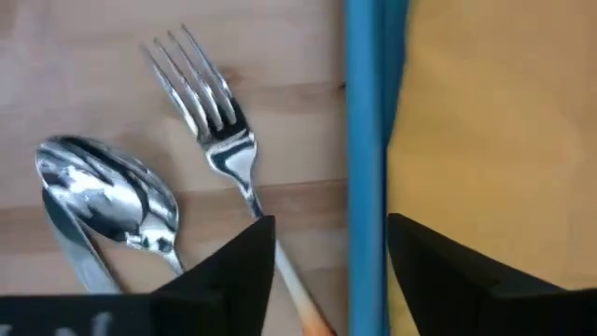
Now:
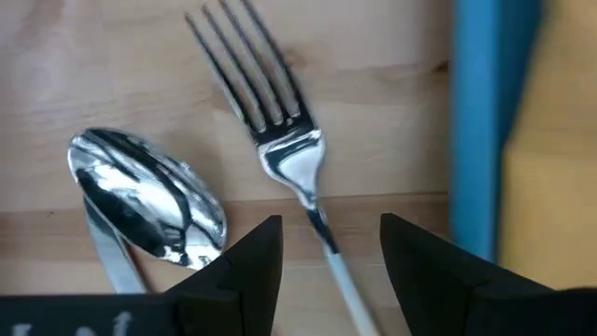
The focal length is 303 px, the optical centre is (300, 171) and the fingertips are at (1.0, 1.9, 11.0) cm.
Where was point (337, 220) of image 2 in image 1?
[268, 204]
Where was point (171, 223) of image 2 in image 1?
[132, 213]
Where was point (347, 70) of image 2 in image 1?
[273, 86]
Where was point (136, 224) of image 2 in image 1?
[101, 216]
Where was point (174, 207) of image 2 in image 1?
[136, 200]
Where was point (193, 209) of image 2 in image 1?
[151, 201]
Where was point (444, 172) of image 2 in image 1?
[344, 165]
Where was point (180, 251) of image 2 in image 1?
[139, 235]
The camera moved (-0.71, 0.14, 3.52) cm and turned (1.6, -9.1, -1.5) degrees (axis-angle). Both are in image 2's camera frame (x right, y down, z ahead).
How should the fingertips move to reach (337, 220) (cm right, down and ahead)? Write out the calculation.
Same point in image 1: (268, 204)
Lens distortion: small
Corrected for the turn = (268, 204) rotated by (-1.6, 9.1, 1.5) degrees = (315, 212)
Shift in x = 315 − 337 = -22 px
Pixels from centre = 315 − 300 = 15 px
Depth = (focal length × move right − pixels from centre × move ahead) ÷ shift = (303 × (-0.71) − 15 × 3.52) ÷ (-22) = (-215.13 − 52.8) ÷ (-22) = -267.93 ÷ (-22) = 12.2 cm
Right of the camera = (x − centre x) × depth ÷ focal length = (337 − 300) × 12.2 ÷ 303 = 1.5 cm
Down from the camera = (y − centre y) × depth ÷ focal length = (220 − 171) × 12.2 ÷ 303 = 2.0 cm
From the fingertips = (right, down, depth) − fingertips = (1.5, 2.0, 12.2) − (1.0, 1.9, 11.0) = (0.5, 0.1, 1.2) cm
Between the fingers? maybe
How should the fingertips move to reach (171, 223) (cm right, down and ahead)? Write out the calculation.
Same point in image 1: (132, 213)
Lens distortion: small, but there's too little parallax to triangulate reliably
Depth by eye ≈ 12.5 cm
Right of the camera = (x − centre x) × depth ÷ focal length = (171 − 300) × 12.5 ÷ 303 = -5.3 cm
Down from the camera = (y − centre y) × depth ÷ focal length = (223 − 171) × 12.5 ÷ 303 = 2.1 cm
From the fingertips = (right, down, depth) − fingertips = (-5.3, 2.1, 12.5) − (1.0, 1.9, 11.0) = (-6.3, 0.2, 1.5) cm
Between the fingers? no
